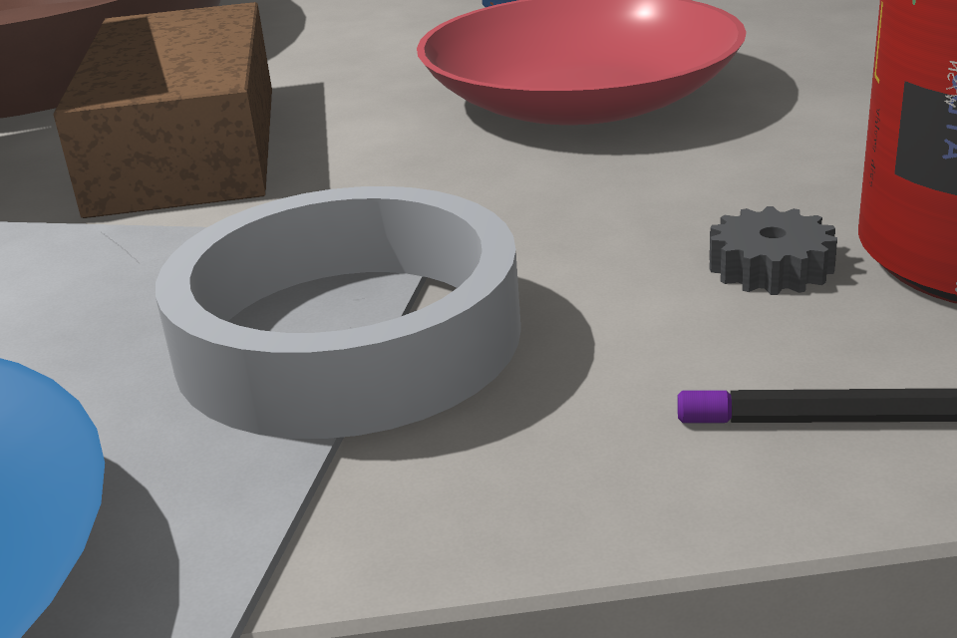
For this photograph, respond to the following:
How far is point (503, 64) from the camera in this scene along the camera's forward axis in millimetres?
501

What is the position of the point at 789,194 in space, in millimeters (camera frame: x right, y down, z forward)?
(101, -41, 383)

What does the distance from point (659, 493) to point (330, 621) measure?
7.6 cm

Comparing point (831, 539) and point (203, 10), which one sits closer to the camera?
point (831, 539)

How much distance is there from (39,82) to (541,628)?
1.228 feet

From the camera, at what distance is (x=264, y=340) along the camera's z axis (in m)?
0.271

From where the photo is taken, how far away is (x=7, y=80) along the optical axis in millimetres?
495

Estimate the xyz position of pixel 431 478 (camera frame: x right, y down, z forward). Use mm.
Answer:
(-11, 36, 266)

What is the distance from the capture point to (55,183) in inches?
17.30

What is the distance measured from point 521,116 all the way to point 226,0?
0.298 m

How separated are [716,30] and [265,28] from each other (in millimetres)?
246

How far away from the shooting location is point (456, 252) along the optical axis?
1.087 feet

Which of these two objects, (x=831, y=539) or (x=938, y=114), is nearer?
(x=831, y=539)

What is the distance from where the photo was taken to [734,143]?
42.5 cm

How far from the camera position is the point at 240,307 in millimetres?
335

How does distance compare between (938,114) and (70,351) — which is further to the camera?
(70,351)

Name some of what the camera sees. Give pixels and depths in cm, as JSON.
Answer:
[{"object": "bowl", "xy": [580, 56], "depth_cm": 50.8}, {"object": "gear", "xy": [773, 250], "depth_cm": 32.7}]

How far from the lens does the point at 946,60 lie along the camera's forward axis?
284 millimetres
